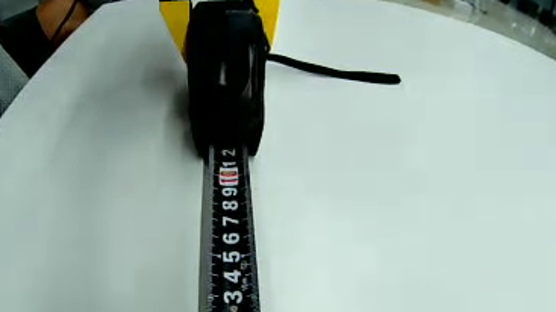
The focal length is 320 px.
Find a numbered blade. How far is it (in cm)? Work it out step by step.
Pixel: (229, 270)
Edge pixels: (203, 260), (255, 260)
Size in pixels = 255 - 203 = 52 px
Actual size ~ 2.4 cm
Depth = focal length * actual size / size in pixels = 320 * 2.4 / 52 = 14.8 cm
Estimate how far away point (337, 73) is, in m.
0.273
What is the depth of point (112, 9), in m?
0.433
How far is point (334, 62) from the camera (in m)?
0.293
